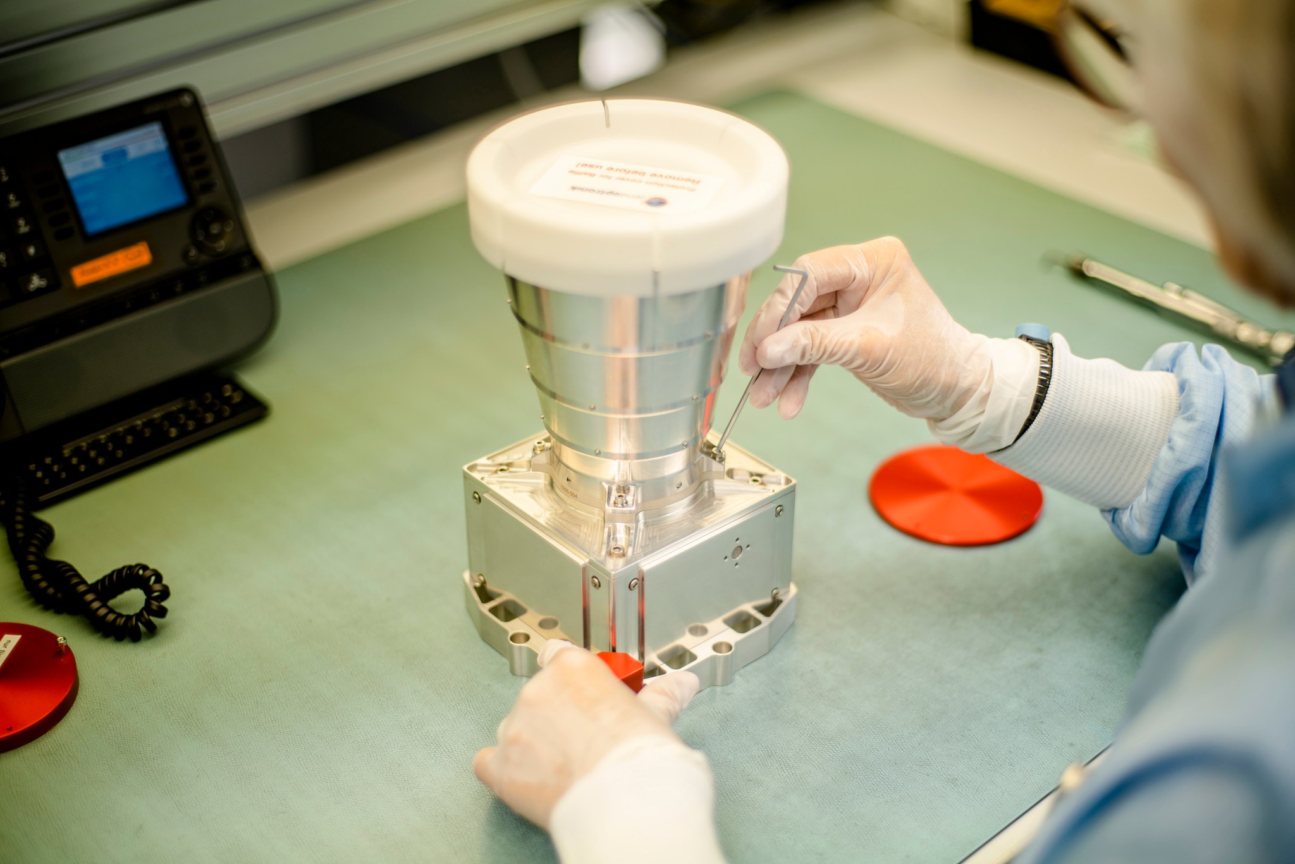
Length of the white protective cover at column 623, row 228?
(A) 30.9 cm (B) 14.6 cm (C) 65.3 cm
Answer:
B
the white knit cuff at column 1096, row 429, width
(A) 4.9 cm (B) 6.8 cm (C) 9.6 cm
Answer:
C
Length of the red circular disc at column 953, row 496?
(A) 10.7 cm (B) 6.7 cm (C) 4.2 cm (D) 17.0 cm
Answer:
A
Which is the more faraway one, the white protective cover at column 623, row 228 or the red circular disc at column 953, row 496?
(A) the white protective cover (B) the red circular disc
Answer:
B
